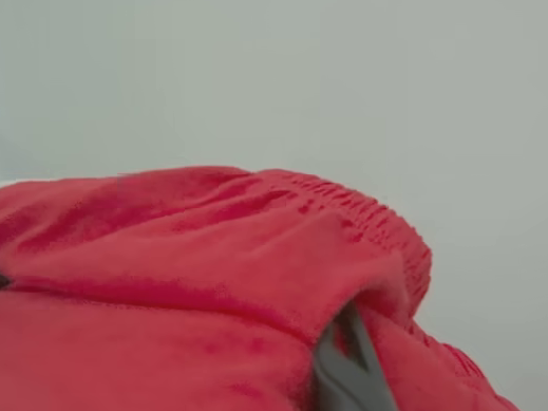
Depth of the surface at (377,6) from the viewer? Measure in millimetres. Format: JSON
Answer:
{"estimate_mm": 544}
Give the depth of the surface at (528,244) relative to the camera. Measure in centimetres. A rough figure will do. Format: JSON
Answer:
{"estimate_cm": 52}
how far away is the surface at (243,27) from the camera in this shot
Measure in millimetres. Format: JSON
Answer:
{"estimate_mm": 635}
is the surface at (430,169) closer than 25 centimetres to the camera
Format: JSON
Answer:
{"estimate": false}
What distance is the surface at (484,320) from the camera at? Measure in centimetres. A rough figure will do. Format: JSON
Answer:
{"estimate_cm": 56}
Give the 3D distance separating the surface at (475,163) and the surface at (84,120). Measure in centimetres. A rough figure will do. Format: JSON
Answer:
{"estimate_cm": 58}
